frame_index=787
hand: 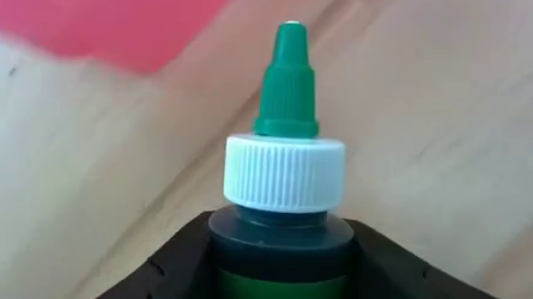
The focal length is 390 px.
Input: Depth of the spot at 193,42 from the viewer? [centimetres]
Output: Maybe 15.6 cm.
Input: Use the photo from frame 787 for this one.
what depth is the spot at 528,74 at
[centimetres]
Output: That's 14.2 cm.
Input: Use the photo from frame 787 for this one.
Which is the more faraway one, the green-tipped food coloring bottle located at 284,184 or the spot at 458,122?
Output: The spot at 458,122 is further away.
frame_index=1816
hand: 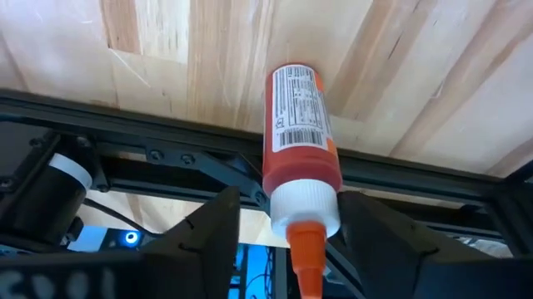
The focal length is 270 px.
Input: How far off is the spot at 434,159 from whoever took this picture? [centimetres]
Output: Maybe 21.5 cm.
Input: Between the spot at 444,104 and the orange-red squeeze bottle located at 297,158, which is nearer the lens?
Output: Going with the orange-red squeeze bottle located at 297,158.
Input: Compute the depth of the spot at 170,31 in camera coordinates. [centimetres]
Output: Looks like 14.1 cm.
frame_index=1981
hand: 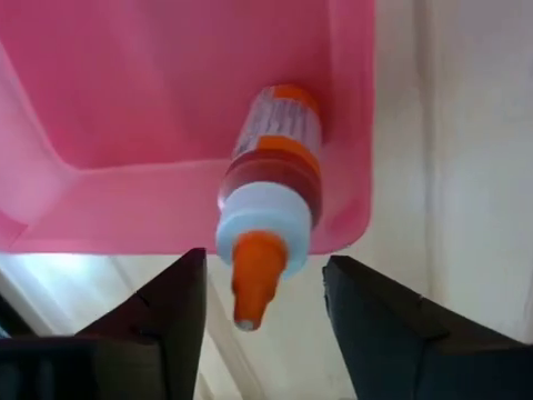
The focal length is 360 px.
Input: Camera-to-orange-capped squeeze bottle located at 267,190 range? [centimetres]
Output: Maybe 10.1 cm.
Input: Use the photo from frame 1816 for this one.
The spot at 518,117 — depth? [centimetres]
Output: It's 18.3 cm away.
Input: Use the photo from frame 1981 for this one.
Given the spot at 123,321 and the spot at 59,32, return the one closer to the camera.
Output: The spot at 123,321.
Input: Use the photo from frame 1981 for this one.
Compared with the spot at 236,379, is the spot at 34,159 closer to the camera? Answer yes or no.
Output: Yes
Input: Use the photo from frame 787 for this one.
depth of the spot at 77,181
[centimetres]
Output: It's 15.6 cm away.
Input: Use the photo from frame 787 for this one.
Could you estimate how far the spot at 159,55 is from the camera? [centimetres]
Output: I'd estimate 15.7 cm.
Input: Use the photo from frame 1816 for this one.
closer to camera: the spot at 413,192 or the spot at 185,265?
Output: The spot at 185,265 is in front.
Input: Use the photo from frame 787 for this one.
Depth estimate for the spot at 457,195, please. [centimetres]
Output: The camera is 14.1 cm from the spot at 457,195.
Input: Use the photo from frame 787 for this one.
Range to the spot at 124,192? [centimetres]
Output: Its depth is about 15.3 cm.
